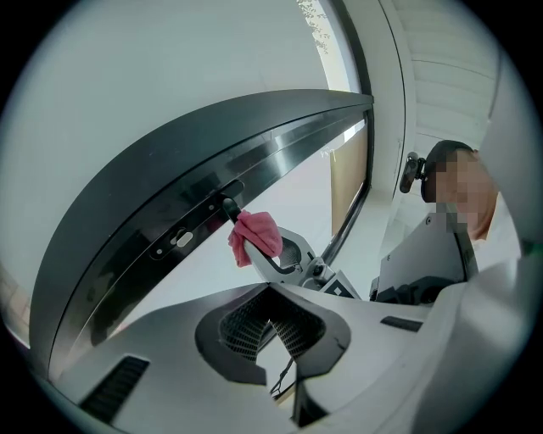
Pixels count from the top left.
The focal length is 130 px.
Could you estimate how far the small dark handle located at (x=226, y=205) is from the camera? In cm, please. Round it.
Relative to the camera, the small dark handle located at (x=226, y=205) sits at a depth of 20 cm.
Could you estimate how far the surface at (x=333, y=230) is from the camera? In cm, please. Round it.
Relative to the camera, the surface at (x=333, y=230) sits at a depth of 78 cm.
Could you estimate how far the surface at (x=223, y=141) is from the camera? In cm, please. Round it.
Relative to the camera, the surface at (x=223, y=141) sits at a depth of 16 cm.
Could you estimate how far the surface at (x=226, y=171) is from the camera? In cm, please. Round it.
Relative to the camera, the surface at (x=226, y=171) sits at a depth of 19 cm.
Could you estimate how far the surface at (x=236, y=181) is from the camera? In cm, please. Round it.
Relative to the camera, the surface at (x=236, y=181) sits at a depth of 21 cm.
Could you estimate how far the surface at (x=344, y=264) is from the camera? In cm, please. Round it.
Relative to the camera, the surface at (x=344, y=264) sits at a depth of 78 cm.
